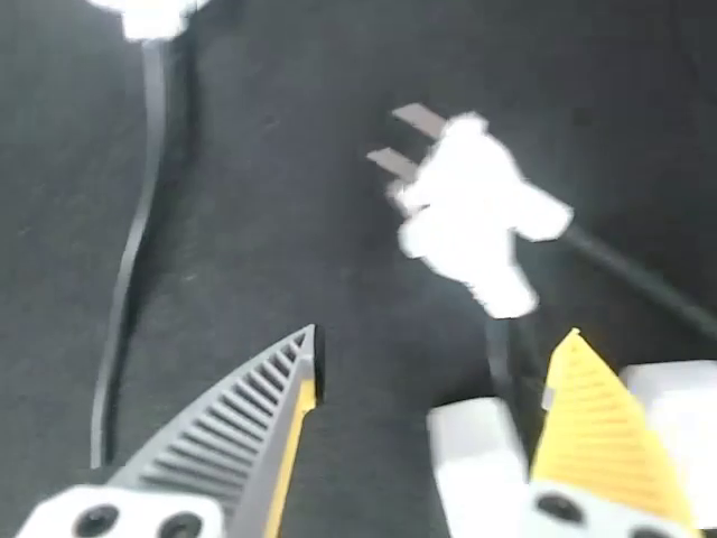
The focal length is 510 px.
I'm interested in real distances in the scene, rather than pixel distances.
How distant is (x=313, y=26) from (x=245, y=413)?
94mm

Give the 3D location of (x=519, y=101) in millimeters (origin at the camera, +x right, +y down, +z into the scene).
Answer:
(45, -42, 133)

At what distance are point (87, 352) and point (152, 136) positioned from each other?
0.069 meters

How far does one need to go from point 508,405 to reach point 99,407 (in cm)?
12.7

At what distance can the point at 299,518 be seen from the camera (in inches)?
6.77

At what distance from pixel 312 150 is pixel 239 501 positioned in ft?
0.294

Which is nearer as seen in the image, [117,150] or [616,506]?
[616,506]

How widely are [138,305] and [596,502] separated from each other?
0.127 m

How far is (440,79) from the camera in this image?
0.132m

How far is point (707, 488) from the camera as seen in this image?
14.4cm

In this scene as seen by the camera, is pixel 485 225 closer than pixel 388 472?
Yes

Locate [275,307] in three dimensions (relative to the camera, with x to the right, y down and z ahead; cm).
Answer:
(-2.1, 1.3, 15.0)

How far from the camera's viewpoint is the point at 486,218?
0.133 metres

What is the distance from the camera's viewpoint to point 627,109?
0.437 feet

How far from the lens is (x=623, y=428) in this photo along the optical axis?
8.5 centimetres

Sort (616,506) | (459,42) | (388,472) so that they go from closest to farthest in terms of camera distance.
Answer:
(616,506) < (459,42) < (388,472)

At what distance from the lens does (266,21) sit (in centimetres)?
12.8

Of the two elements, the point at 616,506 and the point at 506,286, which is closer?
the point at 616,506

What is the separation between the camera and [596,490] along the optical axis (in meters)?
0.073

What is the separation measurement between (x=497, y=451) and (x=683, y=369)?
0.199ft

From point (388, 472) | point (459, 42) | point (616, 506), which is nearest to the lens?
point (616, 506)

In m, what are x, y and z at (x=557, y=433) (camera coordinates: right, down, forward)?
(0.035, 0.028, 0.084)

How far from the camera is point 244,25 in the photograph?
0.422ft
